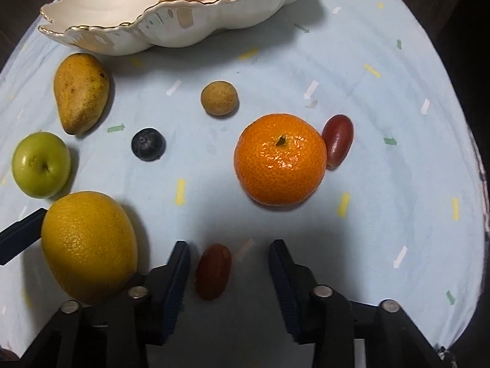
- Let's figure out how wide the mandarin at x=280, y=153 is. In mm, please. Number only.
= 45
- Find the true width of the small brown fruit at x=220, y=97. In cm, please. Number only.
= 2.3
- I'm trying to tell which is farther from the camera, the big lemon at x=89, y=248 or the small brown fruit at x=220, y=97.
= small brown fruit
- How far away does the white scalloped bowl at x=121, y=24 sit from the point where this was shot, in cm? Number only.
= 10.5
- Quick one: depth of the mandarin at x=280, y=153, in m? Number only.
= 0.100
